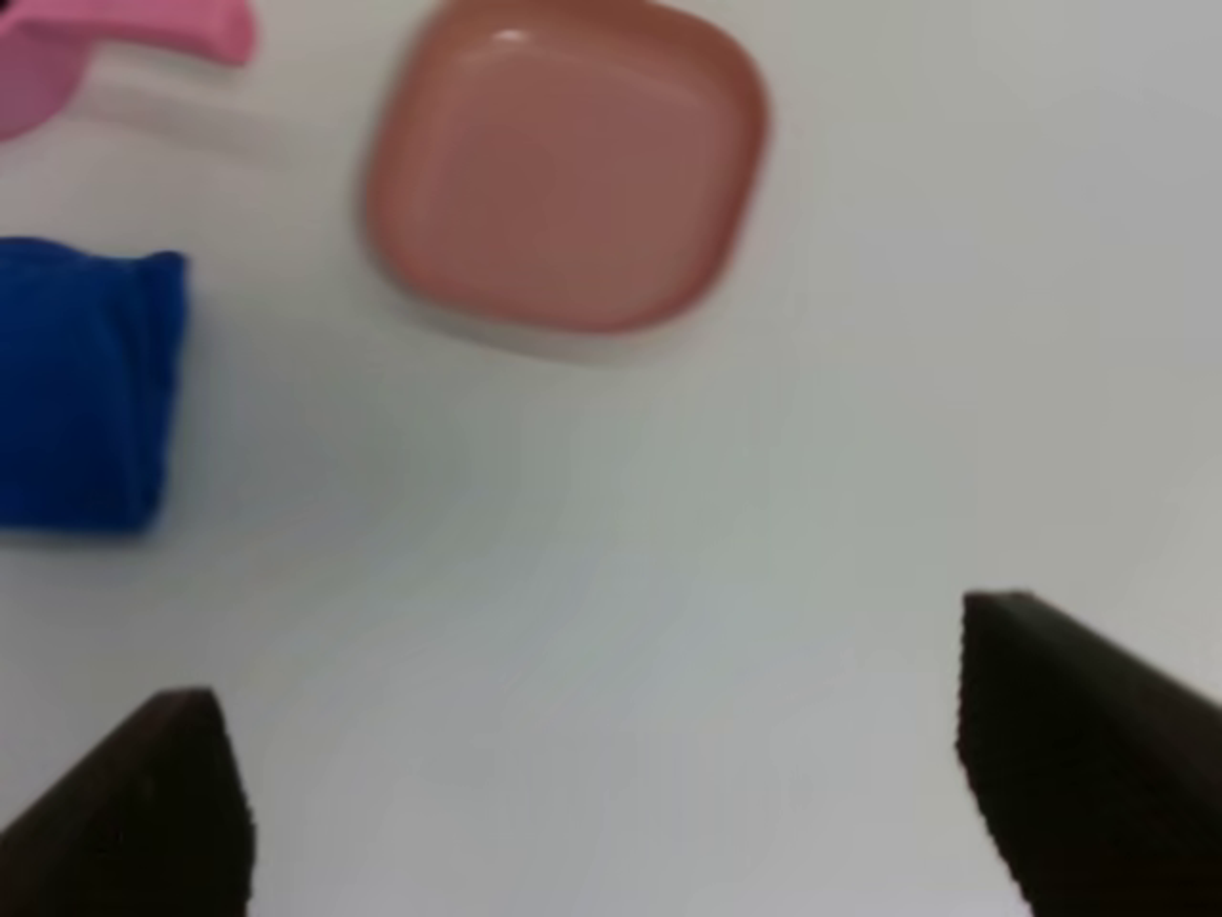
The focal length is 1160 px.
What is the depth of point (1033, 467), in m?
0.41
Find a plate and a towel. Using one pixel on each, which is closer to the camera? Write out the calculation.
Plate: pixel (568, 172), depth ≈ 43.8 cm
Towel: pixel (83, 383), depth ≈ 38.1 cm
Depths: 38.1 < 43.8
Closer to the camera: towel
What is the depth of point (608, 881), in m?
0.35
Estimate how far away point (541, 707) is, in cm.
37.1
